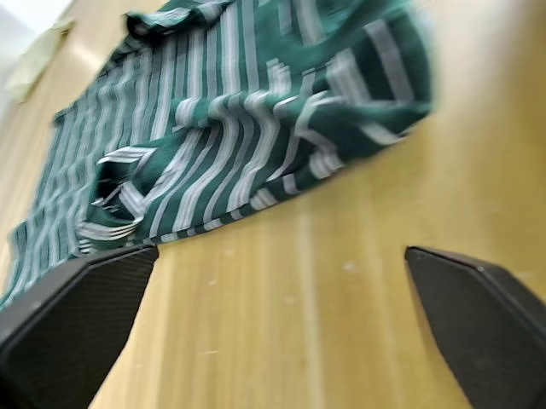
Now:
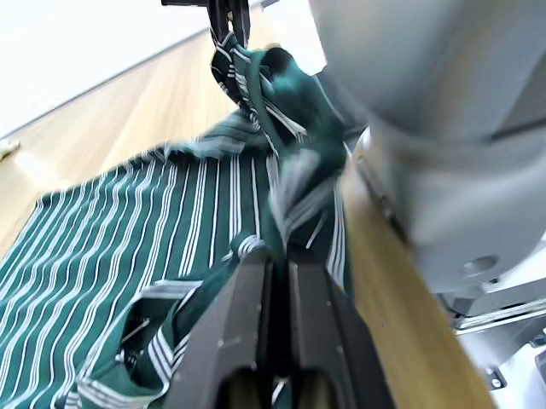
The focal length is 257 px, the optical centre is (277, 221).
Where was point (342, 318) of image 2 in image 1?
on the gripper
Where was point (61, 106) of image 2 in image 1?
out of view
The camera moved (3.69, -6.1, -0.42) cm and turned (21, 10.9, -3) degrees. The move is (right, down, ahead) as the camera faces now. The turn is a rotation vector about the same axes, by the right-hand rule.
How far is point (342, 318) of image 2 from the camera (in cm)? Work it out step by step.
In image 1: it moves with the camera, so can't triangulate
Depth ≈ 6.2 cm
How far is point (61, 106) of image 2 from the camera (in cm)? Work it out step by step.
In image 1: out of view, so can't triangulate
Depth ≈ 71.2 cm
